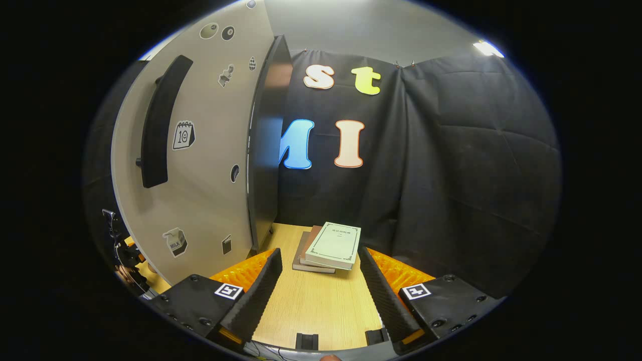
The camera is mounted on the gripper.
What depth does the camera see pixel x=427, y=129 at?
1) 125.6 centimetres
2) 60.6 centimetres
2) 60.6 centimetres

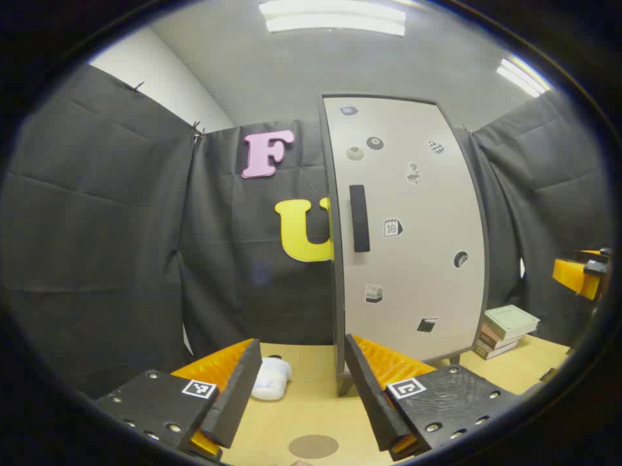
What depth does the camera see pixel x=396, y=312 at?
1) 100.6 centimetres
2) 42.3 centimetres
3) 65.2 centimetres
4) 155.1 centimetres
2) 42.3 centimetres

